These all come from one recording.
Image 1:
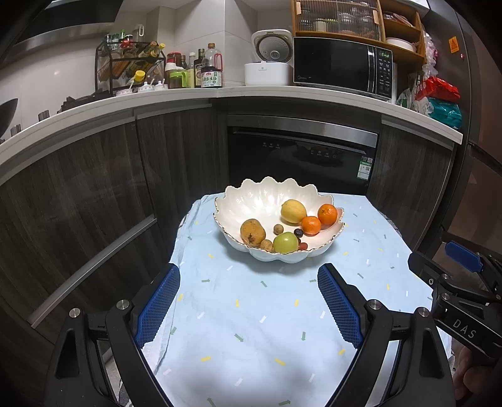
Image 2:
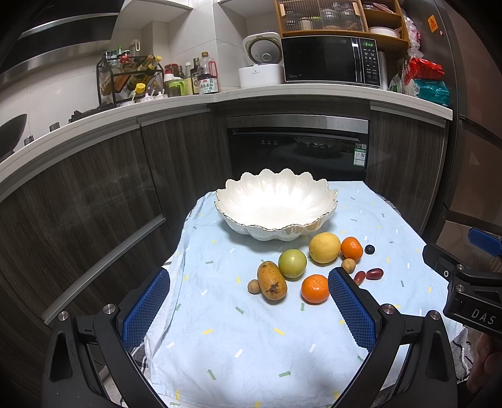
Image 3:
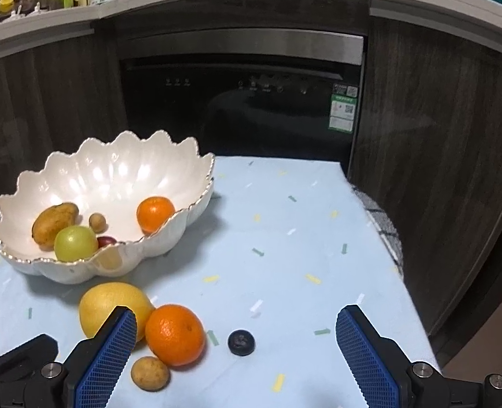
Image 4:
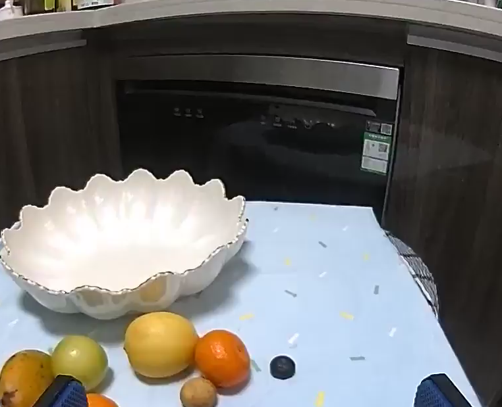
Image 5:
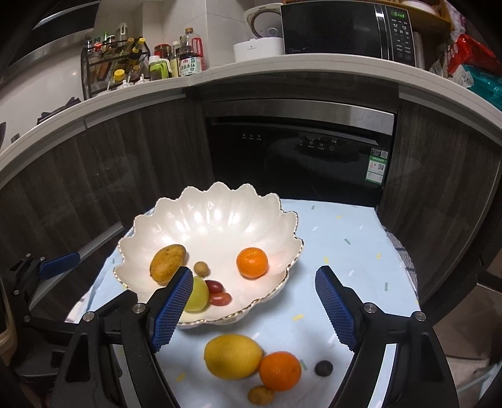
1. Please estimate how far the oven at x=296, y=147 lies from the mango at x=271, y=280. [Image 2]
That's roughly 22.7 inches.
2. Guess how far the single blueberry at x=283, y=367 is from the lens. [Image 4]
The camera is 12.0 inches from the single blueberry at x=283, y=367.
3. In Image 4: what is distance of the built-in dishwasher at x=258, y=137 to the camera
I'd say 28.0 inches.
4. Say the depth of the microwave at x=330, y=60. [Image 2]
22.3 inches.
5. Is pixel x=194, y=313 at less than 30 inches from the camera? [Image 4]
Yes.
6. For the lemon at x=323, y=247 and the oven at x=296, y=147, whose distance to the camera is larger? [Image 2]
The oven is further.
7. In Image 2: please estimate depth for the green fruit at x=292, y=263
Around 11.3 inches.
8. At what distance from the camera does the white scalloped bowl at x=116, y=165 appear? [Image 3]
I'd estimate 16.1 inches.
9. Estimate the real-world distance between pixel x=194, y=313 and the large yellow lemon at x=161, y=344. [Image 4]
Somewhere around 3.8 inches.
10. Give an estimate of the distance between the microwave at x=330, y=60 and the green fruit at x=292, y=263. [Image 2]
Straight line: 32.4 inches.
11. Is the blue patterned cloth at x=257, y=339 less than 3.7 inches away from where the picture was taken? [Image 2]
No.
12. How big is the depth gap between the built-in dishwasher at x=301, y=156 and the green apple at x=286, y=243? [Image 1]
About 12.9 inches.
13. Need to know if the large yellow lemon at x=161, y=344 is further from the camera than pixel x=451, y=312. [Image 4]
No.
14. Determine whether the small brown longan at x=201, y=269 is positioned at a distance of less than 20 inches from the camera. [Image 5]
Yes.
